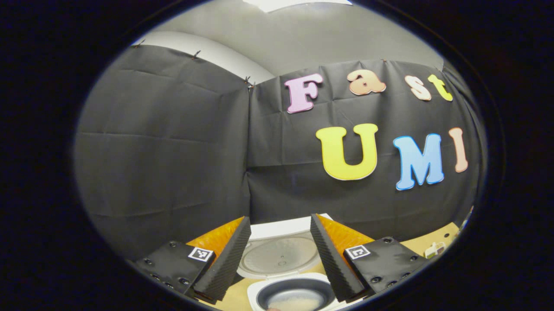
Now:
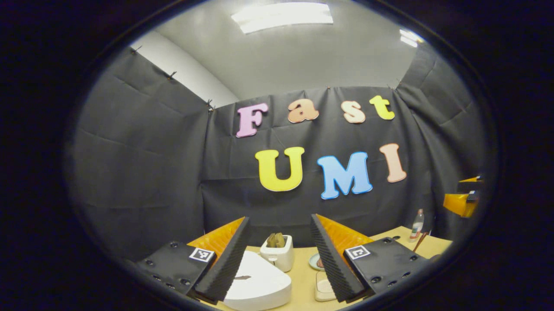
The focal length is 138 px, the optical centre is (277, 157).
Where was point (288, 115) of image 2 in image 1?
[349, 87]
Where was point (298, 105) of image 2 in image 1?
[359, 76]
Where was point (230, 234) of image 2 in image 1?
on the gripper
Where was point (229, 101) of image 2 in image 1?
[270, 77]
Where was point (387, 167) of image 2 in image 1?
[455, 154]
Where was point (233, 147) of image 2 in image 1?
[285, 126]
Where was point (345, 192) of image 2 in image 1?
[420, 182]
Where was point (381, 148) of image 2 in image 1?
[450, 132]
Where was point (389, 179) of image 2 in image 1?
[456, 168]
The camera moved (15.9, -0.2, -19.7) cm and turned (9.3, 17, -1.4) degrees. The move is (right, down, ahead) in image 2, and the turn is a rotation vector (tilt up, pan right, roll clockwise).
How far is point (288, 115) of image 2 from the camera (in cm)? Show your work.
In image 1: (349, 87)
Lens distortion: too large to triangulate
Estimated depth ≈ 110.5 cm
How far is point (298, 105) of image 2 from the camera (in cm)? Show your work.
In image 1: (359, 76)
Lens distortion: too large to triangulate
Estimated depth ≈ 110.5 cm
